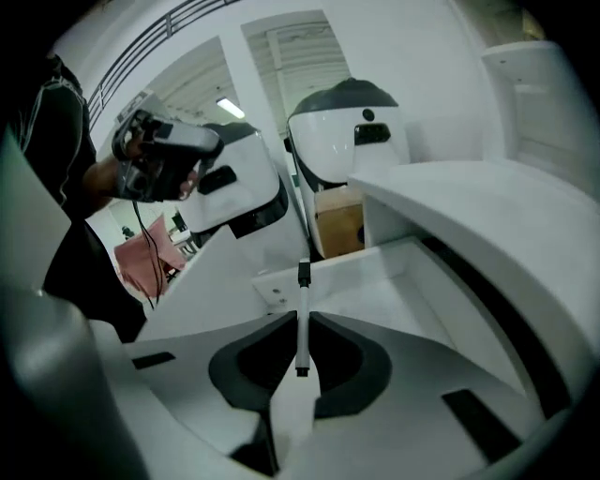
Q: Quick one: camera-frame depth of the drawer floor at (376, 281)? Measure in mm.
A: Estimated at 247 millimetres.
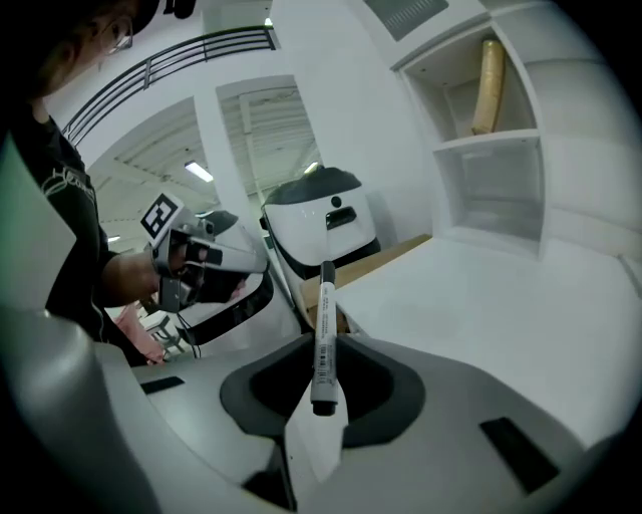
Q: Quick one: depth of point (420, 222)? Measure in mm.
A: Estimated at 706 millimetres.
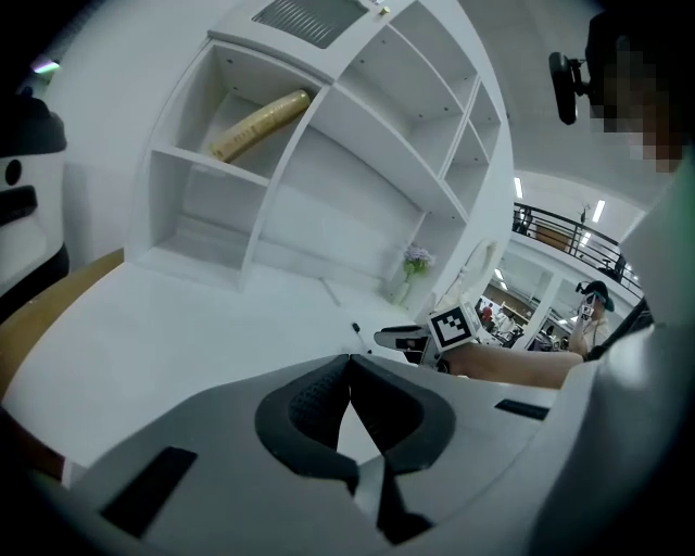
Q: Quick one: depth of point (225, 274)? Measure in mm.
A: Estimated at 381 millimetres.
